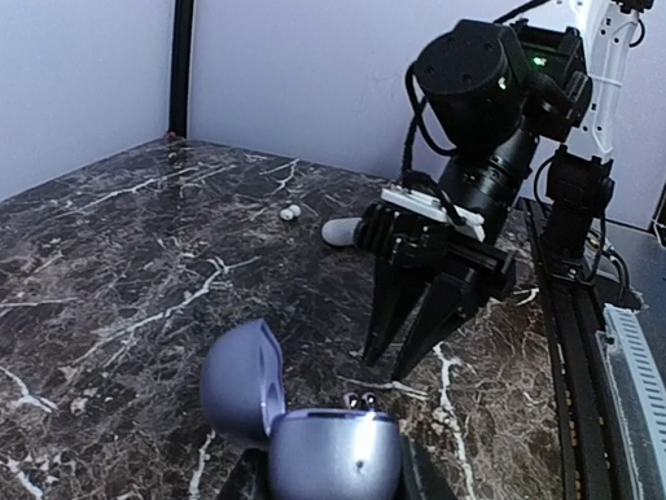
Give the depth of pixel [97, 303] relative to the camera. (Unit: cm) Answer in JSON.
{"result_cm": 36.2}
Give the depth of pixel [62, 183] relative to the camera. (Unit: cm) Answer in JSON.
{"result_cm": 58.5}
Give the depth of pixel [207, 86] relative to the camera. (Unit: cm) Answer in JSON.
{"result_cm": 88.3}
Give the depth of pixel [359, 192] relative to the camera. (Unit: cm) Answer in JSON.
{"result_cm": 68.8}
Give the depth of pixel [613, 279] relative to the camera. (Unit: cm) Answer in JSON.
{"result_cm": 52.0}
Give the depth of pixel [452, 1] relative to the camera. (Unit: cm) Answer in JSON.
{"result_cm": 66.5}
